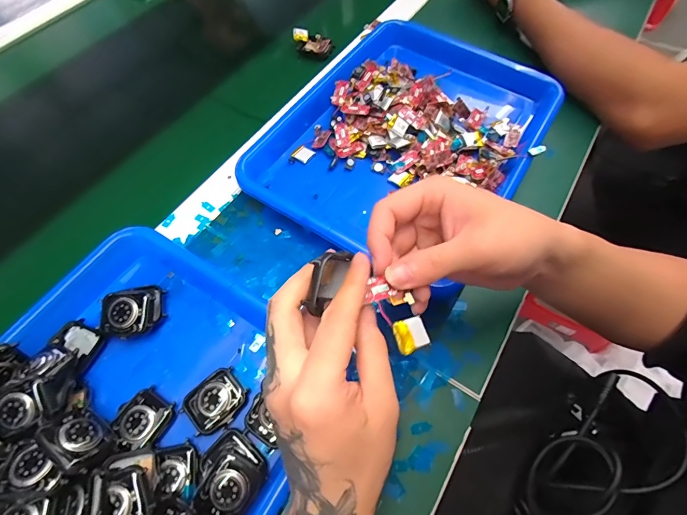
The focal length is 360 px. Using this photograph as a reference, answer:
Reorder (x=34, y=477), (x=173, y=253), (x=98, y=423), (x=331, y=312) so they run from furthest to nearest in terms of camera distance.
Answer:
1. (x=173, y=253)
2. (x=98, y=423)
3. (x=34, y=477)
4. (x=331, y=312)

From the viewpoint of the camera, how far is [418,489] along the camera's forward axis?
10.53 inches

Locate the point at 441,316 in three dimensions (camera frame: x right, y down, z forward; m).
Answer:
(0.089, 0.053, 0.329)

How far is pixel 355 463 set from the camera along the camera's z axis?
179 mm

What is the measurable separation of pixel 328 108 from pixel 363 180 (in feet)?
0.343

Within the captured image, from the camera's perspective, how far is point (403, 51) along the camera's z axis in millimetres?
488

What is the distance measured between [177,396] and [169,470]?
51 mm

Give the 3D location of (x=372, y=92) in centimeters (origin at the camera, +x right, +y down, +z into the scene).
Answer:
(3.2, -18.4, 40.1)

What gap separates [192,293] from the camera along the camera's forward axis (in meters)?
0.329

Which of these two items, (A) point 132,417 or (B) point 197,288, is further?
(B) point 197,288

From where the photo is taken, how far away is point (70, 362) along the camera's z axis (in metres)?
0.275

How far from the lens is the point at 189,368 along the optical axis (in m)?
0.299

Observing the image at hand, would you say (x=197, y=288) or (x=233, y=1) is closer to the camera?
(x=197, y=288)

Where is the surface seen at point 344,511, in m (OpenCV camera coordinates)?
(0.000, 0.128, 0.183)

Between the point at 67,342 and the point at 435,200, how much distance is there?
0.314m

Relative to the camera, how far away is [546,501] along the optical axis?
0.329 meters

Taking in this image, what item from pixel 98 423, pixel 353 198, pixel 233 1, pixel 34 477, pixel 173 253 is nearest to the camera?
pixel 34 477

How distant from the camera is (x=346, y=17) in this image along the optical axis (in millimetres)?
1184

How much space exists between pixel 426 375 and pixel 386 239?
145 mm

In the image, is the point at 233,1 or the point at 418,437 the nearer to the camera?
the point at 418,437

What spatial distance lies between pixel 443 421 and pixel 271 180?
28.0cm

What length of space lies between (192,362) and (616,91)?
1.721 feet

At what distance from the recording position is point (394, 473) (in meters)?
0.272
